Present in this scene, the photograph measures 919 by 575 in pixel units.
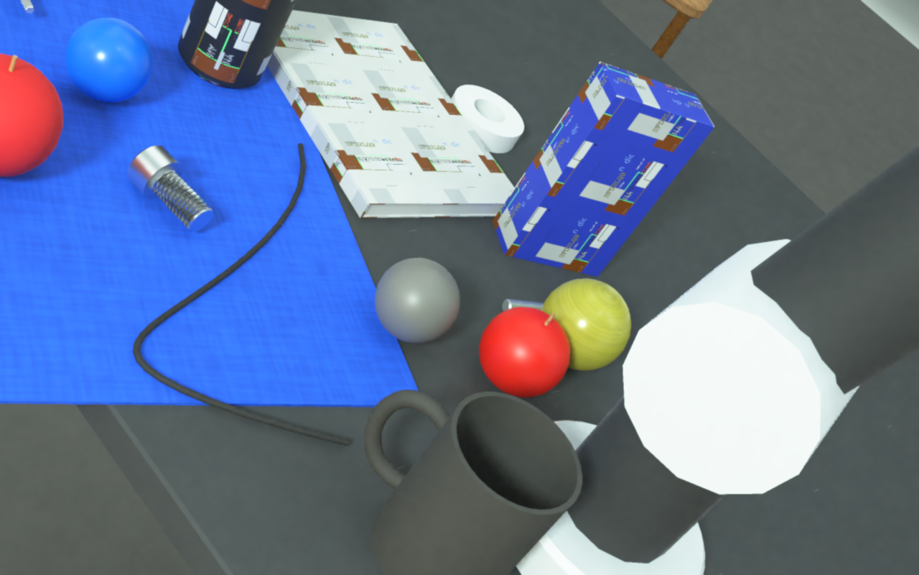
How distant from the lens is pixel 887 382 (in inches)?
41.83

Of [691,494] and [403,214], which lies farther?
[403,214]

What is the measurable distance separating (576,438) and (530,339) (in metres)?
0.071

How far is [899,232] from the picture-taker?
0.523 m

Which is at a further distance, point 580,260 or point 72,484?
point 72,484

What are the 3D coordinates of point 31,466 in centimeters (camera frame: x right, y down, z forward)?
(-51.7, 21.6, 137.8)

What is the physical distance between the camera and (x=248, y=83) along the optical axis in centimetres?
87.7

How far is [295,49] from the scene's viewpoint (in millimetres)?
936

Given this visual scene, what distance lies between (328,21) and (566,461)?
0.525 metres

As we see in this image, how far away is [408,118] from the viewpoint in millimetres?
947

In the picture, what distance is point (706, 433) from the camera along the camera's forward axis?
1.924 ft

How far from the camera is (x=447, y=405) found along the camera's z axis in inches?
29.44

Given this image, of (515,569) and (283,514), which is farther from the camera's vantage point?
(515,569)

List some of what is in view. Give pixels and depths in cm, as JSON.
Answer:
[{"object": "box", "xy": [601, 170], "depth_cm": 85.9}]

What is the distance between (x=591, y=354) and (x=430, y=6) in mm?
499

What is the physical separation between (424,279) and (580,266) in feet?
0.762

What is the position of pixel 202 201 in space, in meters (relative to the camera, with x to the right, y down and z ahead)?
(-0.166, -0.055, 0.736)

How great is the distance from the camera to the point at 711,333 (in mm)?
568
